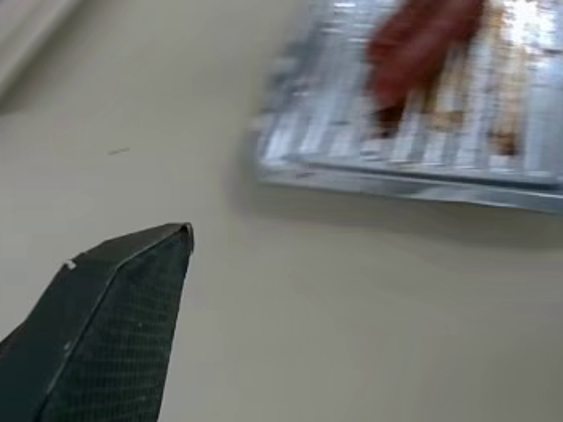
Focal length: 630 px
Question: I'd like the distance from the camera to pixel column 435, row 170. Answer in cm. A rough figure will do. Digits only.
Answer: 24

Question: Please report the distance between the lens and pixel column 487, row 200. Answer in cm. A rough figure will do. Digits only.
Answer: 23

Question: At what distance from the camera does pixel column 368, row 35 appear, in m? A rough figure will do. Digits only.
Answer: 0.31

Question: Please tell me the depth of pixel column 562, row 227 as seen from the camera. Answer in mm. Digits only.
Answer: 215

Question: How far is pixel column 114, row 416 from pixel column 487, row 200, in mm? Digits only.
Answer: 187

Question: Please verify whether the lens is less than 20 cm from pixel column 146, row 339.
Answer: Yes

